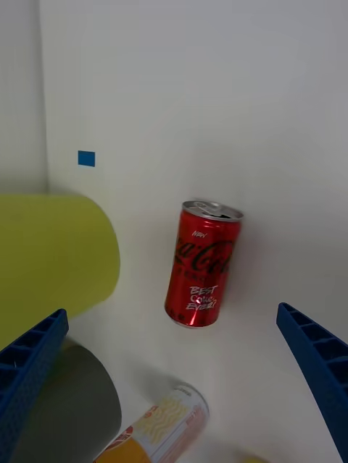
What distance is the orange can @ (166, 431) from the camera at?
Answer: Measured from the camera, the orange can @ (166, 431) is 10.5 inches away.
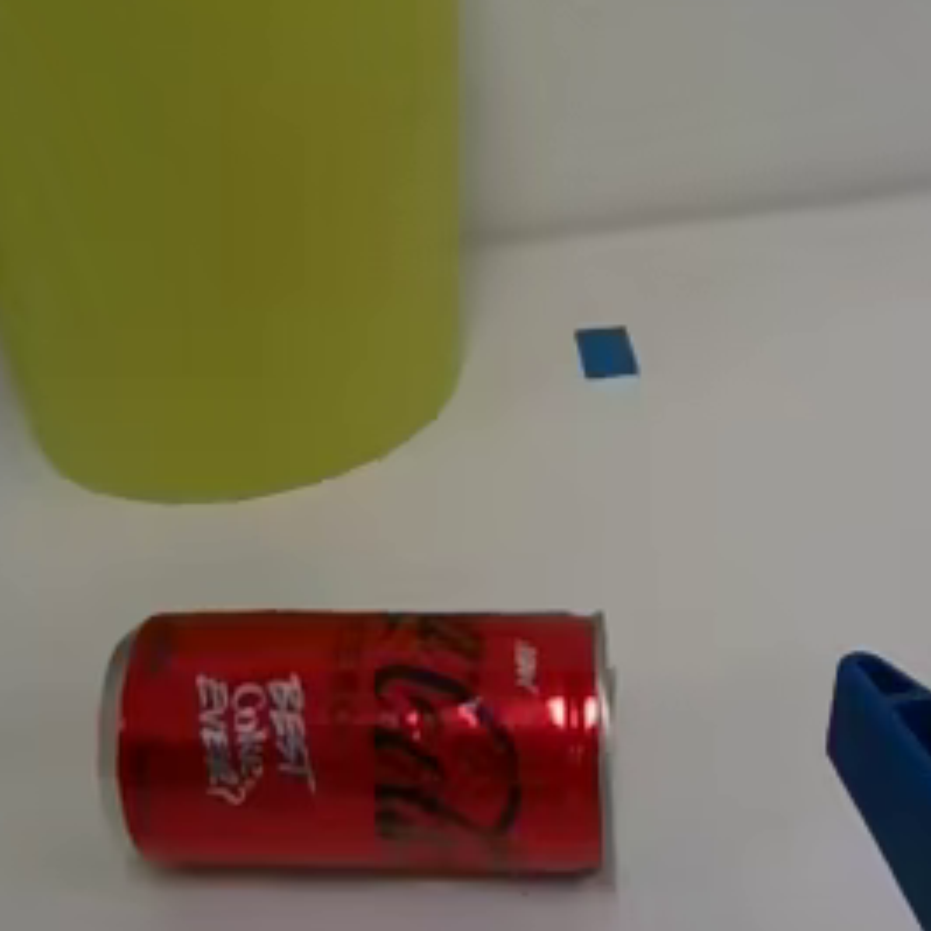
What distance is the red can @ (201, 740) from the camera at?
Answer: Measured from the camera, the red can @ (201, 740) is 10.9 inches away.
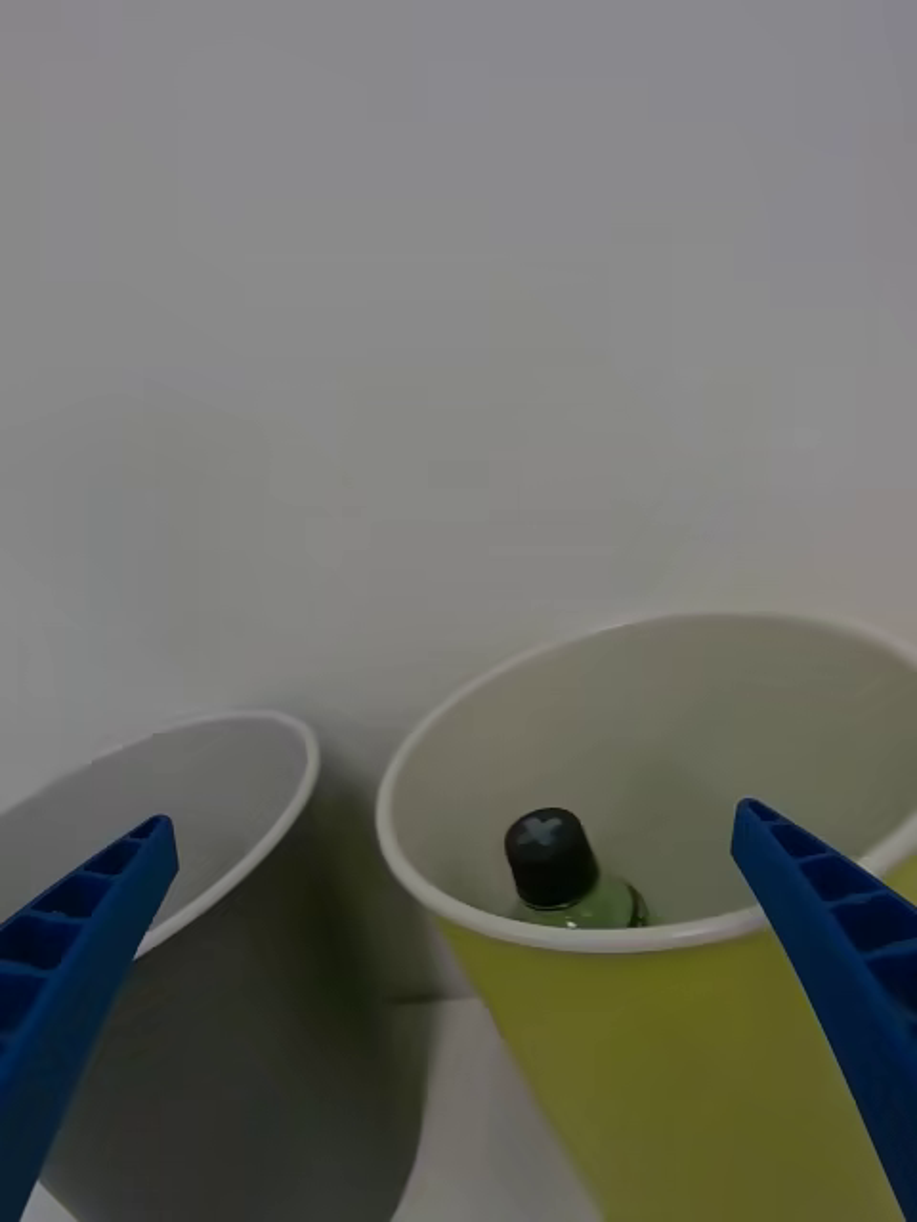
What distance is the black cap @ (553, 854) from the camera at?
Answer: Measured from the camera, the black cap @ (553, 854) is 10.4 inches away.
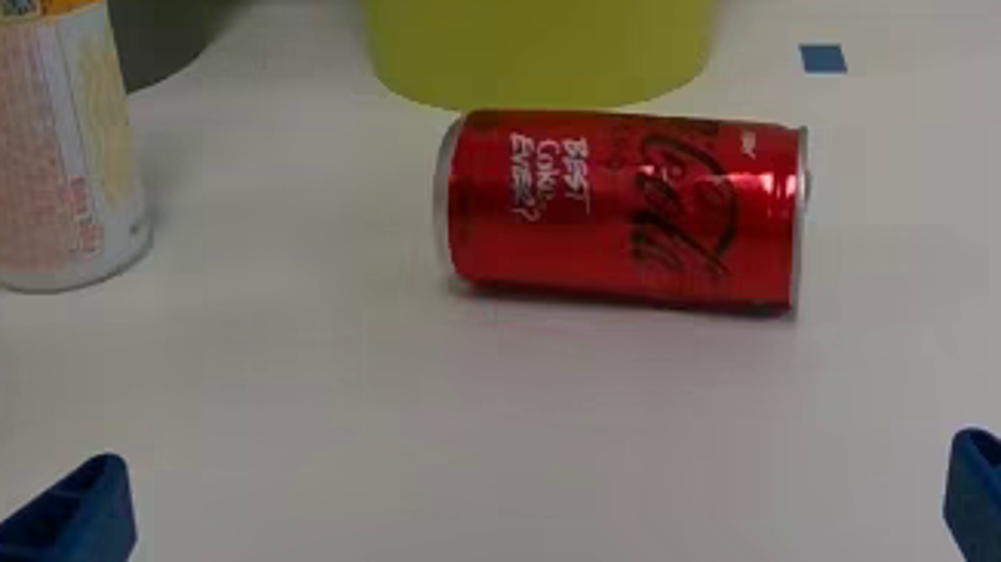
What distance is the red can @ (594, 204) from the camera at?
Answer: Measured from the camera, the red can @ (594, 204) is 13.2 inches away.
